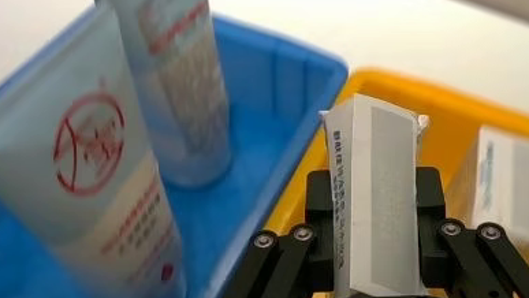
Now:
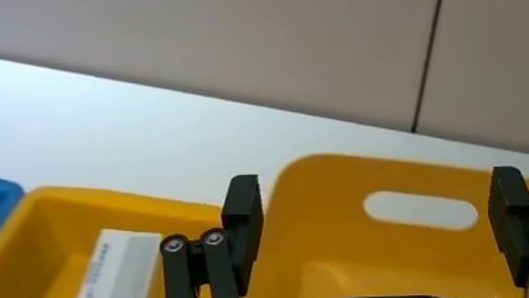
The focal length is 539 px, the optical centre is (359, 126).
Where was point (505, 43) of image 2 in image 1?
out of view
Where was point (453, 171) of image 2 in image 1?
out of view
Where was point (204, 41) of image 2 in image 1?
out of view
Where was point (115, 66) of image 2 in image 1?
out of view
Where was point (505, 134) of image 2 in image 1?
out of view
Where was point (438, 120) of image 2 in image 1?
out of view
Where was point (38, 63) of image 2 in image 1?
out of view
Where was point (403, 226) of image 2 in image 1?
out of view
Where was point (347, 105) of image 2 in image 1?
out of view
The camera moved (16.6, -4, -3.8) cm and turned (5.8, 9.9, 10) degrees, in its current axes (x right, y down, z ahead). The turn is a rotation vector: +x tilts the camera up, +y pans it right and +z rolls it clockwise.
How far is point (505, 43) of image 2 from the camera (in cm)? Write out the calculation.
Same point in image 1: out of view, so can't triangulate
Estimated depth ~ 45.0 cm
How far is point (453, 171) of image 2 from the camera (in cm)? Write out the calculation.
Same point in image 1: out of view, so can't triangulate
Estimated depth ~ 36.3 cm
